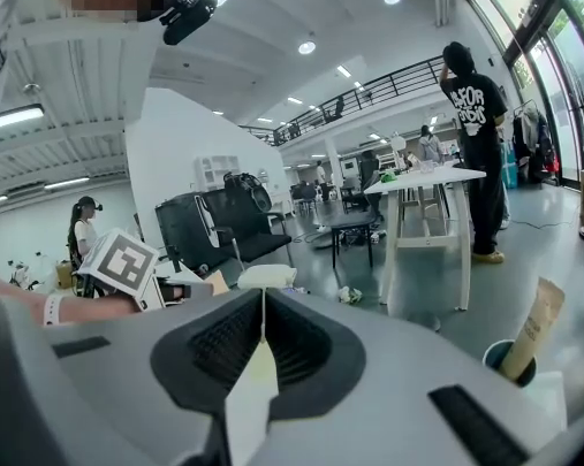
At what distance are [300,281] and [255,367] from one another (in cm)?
127.4

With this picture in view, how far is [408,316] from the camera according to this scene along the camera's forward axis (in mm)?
900

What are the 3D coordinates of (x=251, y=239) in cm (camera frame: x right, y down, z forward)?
(-36.4, 6.7, 155.7)

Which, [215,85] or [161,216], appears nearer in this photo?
[161,216]

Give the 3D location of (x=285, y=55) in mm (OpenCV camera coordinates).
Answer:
(-38, -5796, 3995)

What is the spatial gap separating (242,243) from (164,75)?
20.466 ft

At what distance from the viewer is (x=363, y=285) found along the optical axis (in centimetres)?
129.2

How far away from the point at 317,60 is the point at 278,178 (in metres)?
4.196

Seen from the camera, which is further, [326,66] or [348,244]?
[326,66]

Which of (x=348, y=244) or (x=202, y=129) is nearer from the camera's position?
(x=348, y=244)

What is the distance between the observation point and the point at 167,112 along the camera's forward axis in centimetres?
226.3

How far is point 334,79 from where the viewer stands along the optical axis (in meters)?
4.459

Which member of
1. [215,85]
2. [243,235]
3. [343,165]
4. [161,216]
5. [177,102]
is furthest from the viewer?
[215,85]

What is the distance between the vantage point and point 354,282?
1.365 m

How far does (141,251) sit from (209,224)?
7.126 feet

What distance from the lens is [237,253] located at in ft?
3.898

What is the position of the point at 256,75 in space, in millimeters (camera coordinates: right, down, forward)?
(-1161, -5722, 4693)

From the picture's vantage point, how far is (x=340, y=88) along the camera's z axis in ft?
15.384

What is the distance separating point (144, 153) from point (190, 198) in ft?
3.907

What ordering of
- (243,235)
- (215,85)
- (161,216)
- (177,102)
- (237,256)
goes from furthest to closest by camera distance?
(215,85) → (177,102) → (161,216) → (243,235) → (237,256)

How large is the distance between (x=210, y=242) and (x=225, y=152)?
2295 millimetres

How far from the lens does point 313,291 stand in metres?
1.371

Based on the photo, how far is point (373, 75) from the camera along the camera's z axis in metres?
3.876
